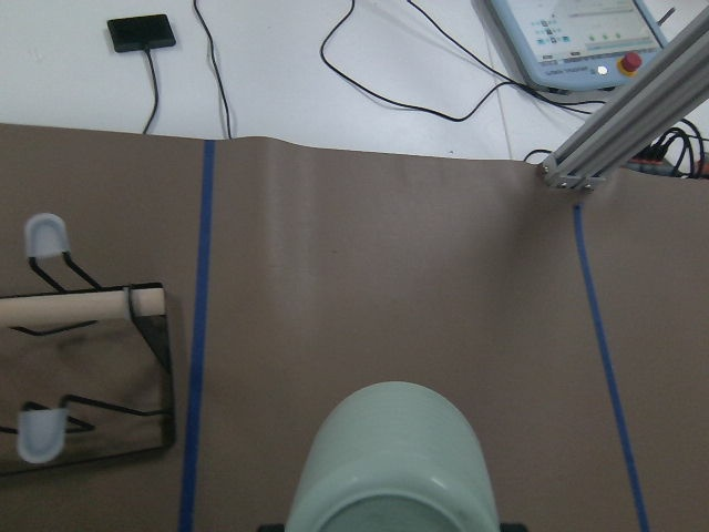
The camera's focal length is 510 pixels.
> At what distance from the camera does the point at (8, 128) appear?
Roughly 0.458 m from the viewpoint.
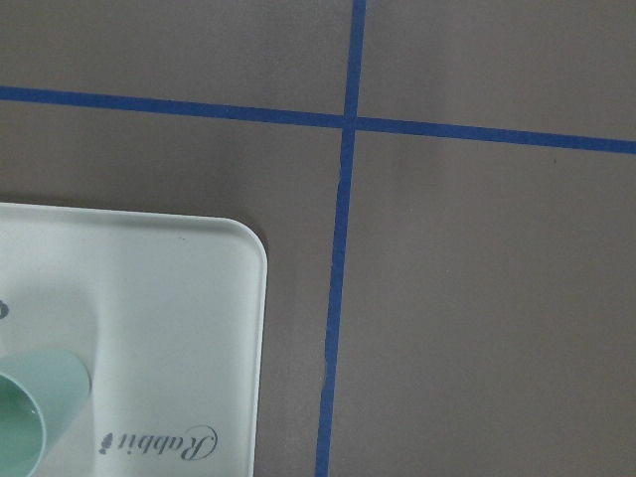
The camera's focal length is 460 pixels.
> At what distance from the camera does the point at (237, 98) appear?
Roughly 0.345 m from the viewpoint.
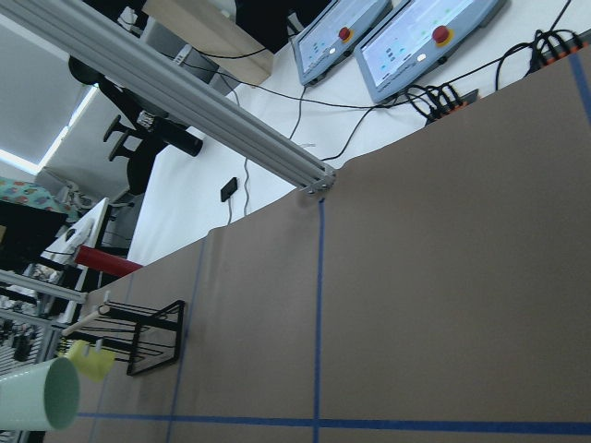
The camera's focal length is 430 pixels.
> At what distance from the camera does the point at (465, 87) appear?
Roughly 0.689 m from the viewpoint.
